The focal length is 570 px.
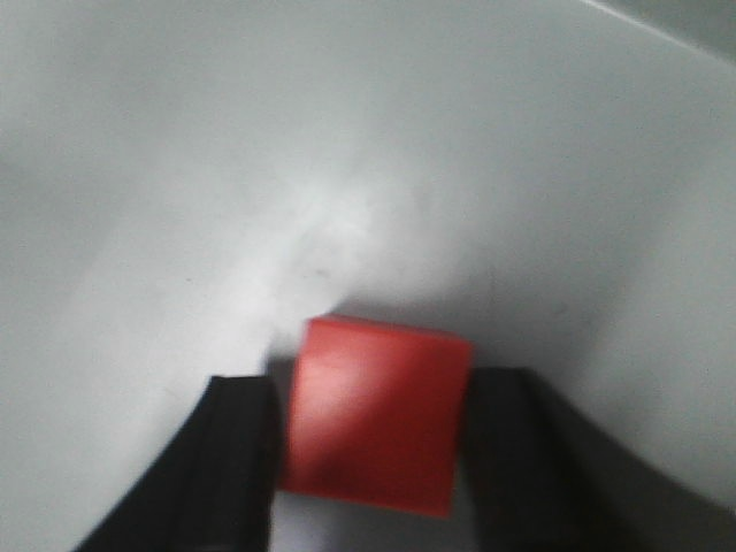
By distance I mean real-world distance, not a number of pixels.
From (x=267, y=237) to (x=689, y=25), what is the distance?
12.9 centimetres

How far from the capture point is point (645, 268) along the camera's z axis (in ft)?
0.499

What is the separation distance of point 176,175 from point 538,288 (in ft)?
0.341

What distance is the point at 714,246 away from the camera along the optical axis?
6.00 inches

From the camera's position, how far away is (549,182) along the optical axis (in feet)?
0.510

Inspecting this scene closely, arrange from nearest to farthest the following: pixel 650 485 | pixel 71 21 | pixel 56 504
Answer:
pixel 650 485
pixel 56 504
pixel 71 21

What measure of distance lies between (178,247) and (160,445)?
0.052 metres

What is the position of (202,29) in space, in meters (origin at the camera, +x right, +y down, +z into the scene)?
(-0.048, -0.067, 0.168)

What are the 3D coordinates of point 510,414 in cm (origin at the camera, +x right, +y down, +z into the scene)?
(2.5, 2.7, 9.9)

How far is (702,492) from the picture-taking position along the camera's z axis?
14.6cm

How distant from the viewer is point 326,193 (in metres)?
0.157

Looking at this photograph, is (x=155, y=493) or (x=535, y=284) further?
(x=535, y=284)

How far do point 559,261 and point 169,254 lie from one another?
0.346 ft

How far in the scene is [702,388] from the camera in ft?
0.487

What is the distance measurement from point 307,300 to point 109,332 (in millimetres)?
54

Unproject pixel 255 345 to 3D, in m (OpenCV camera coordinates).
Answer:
(-0.030, 0.024, 0.153)

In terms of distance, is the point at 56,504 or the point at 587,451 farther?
the point at 56,504

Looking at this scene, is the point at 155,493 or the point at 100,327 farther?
the point at 100,327

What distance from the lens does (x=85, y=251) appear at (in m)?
0.157

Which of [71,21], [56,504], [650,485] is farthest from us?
[71,21]

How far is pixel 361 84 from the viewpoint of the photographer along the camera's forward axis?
0.161 metres

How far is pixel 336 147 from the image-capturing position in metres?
0.159

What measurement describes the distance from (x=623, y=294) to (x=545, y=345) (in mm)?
25
